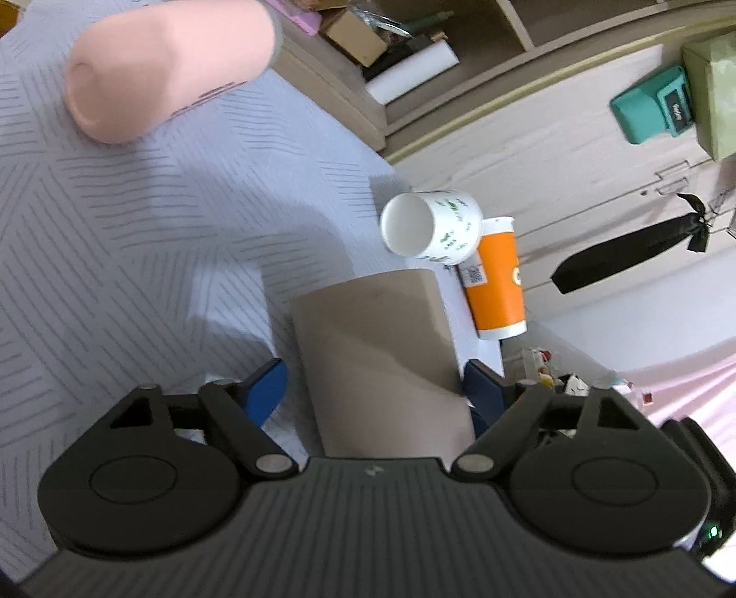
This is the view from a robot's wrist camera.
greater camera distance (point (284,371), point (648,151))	point (648,151)
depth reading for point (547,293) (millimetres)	1167
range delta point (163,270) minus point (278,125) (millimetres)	-89
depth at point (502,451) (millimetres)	63
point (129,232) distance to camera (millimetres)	118
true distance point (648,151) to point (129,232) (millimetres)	836
